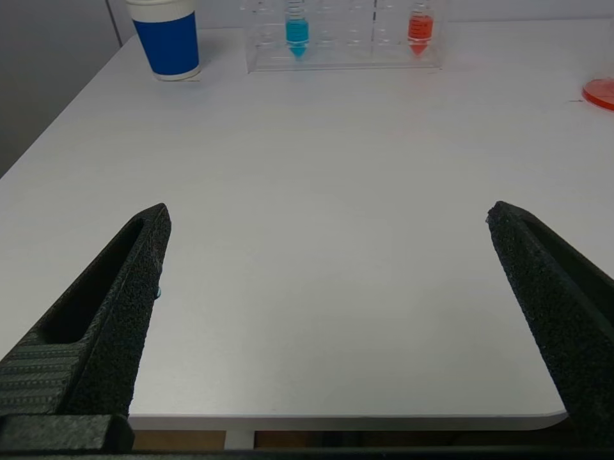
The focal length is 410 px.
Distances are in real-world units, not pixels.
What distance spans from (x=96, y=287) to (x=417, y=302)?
20.5 cm

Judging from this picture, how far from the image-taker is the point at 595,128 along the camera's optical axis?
39.0 cm

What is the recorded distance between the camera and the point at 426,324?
24.4cm

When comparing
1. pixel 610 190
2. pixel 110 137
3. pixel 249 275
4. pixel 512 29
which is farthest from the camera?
pixel 512 29

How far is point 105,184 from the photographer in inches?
13.82

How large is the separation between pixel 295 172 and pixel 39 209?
0.694 feet

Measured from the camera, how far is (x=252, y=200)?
329mm

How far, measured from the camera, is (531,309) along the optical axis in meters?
0.101

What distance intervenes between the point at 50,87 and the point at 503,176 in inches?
31.67

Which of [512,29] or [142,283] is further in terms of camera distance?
[512,29]

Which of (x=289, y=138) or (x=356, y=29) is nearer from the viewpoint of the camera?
(x=289, y=138)

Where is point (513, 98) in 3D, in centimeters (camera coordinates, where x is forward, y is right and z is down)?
(43.9, 22.0, -14.1)

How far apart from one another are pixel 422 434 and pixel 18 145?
992 mm

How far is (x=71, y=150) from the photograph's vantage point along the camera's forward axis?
391mm

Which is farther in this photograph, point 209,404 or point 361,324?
point 361,324

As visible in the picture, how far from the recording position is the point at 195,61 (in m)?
0.498

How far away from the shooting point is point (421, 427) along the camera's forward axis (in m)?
0.210

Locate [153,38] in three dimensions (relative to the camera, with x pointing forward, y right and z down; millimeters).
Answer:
(463, -175, -219)

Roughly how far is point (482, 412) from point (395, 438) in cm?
4.9

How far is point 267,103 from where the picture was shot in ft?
1.466

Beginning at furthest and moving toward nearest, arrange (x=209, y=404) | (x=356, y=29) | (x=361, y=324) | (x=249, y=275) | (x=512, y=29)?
(x=512, y=29) > (x=356, y=29) > (x=249, y=275) > (x=361, y=324) > (x=209, y=404)

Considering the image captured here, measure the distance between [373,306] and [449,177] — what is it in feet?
0.486

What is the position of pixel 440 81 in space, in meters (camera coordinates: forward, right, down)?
(0.472, 0.153, -0.170)
